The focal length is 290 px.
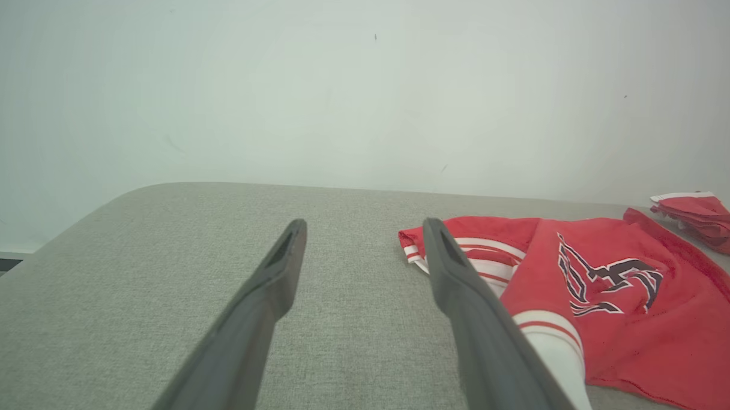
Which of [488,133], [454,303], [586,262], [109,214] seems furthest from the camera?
[488,133]

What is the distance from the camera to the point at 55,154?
1.882 feet

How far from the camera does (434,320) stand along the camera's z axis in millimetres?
248

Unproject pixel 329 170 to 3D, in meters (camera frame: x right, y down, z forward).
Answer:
(-0.078, -0.077, 0.652)

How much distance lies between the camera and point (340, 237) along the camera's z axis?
0.34 metres

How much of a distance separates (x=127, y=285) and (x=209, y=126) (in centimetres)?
41.9

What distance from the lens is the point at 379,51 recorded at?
0.57m

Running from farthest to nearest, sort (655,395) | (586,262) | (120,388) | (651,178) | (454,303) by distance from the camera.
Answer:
(651,178)
(586,262)
(655,395)
(120,388)
(454,303)

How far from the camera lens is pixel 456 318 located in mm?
76

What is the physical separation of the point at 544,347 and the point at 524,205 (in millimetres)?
393

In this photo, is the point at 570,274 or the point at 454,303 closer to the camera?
the point at 454,303

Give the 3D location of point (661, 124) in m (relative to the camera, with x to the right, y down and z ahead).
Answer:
(0.719, -0.197, 0.682)

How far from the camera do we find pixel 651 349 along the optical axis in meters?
0.24

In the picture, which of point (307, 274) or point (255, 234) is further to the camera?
point (255, 234)

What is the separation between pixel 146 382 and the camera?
0.18 metres

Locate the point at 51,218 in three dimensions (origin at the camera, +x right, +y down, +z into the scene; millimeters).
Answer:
(-720, 29, 624)

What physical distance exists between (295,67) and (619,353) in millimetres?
618

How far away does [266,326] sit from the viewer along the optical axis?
74mm

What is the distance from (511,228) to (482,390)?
0.936 feet

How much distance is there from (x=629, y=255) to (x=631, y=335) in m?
0.15

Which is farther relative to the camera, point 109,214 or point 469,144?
point 469,144

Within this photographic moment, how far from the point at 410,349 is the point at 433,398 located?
0.04m

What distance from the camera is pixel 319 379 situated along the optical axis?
200 mm
